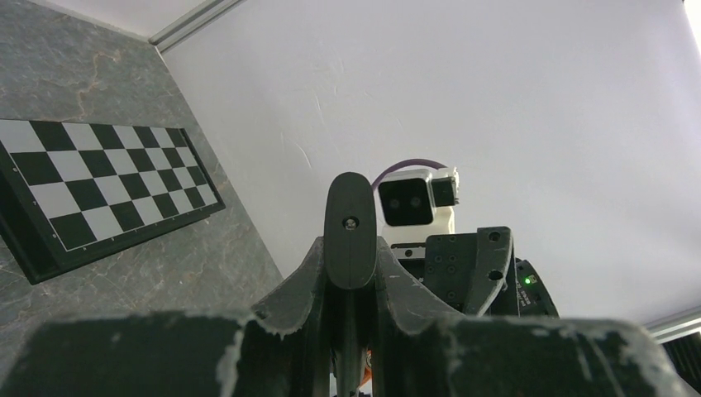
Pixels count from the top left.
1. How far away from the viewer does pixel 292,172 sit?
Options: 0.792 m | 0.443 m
0.792 m
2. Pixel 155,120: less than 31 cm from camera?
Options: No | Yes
No
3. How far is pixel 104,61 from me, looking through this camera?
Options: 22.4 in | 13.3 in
22.4 in
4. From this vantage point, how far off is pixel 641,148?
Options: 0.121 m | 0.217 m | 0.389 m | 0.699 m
0.699 m
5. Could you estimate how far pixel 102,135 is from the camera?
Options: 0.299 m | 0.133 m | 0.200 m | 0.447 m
0.447 m
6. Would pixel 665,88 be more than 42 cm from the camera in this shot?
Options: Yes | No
Yes
